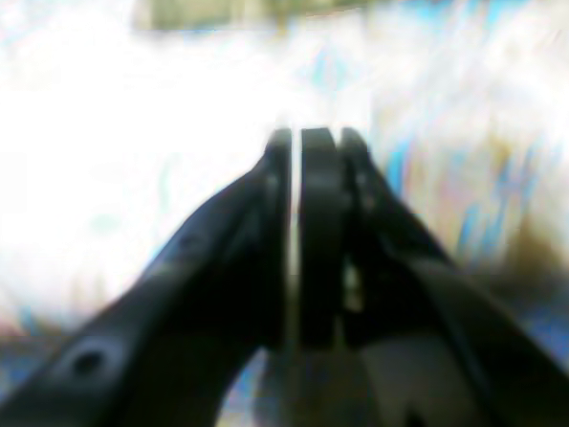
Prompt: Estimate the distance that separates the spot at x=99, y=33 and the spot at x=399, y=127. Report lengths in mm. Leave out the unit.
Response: 165

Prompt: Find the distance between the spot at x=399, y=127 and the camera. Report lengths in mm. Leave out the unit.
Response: 199

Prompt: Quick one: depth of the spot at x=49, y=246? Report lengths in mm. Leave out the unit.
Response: 195

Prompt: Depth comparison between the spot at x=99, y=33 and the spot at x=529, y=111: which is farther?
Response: spot at x=99, y=33

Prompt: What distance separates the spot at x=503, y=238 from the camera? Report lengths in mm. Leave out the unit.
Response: 173

